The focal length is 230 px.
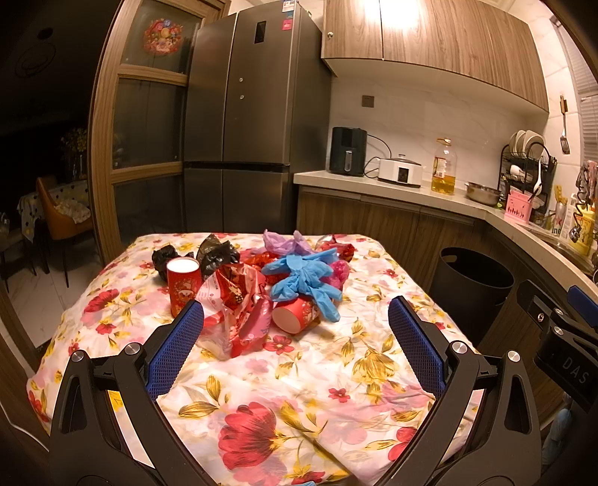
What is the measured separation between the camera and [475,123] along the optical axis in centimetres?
107.2

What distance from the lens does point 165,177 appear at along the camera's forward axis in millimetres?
1240

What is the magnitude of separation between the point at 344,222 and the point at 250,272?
2.802 ft

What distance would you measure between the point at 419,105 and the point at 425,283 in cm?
119.0

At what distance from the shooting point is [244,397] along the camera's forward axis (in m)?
0.212

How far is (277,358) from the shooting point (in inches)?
10.99

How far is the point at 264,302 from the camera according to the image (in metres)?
0.311

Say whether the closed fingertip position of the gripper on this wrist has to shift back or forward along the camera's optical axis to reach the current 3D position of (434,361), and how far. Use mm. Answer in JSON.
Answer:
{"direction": "back", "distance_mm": 67}

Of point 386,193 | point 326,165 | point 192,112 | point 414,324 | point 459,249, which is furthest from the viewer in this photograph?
point 326,165

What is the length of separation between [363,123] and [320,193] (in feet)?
2.430

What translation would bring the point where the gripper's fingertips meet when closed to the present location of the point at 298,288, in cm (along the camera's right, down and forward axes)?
(0.3, 3.9, 19.9)

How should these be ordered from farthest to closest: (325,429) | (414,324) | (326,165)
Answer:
1. (326,165)
2. (325,429)
3. (414,324)

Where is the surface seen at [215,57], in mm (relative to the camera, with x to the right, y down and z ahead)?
(-464, -1042, 942)

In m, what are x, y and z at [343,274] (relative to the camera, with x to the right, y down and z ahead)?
(0.080, 0.062, 0.378)

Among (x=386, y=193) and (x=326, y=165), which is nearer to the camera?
(x=386, y=193)

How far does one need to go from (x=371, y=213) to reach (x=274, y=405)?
982mm

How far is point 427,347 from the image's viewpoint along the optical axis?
0.229ft

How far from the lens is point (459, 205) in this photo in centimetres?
84.9

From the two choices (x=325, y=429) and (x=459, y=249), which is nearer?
(x=325, y=429)

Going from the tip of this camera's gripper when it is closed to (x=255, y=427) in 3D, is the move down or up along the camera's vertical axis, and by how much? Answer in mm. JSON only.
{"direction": "down", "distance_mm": 173}

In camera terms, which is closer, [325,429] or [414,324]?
[414,324]

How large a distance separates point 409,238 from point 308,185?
57.0 centimetres

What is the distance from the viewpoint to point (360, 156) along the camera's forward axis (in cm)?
131.4

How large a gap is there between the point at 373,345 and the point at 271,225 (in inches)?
35.10

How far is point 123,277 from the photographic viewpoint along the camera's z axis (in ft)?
1.246

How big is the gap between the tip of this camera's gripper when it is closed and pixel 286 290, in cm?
19.1

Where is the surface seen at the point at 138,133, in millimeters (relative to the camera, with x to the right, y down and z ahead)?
(-910, -604, 974)
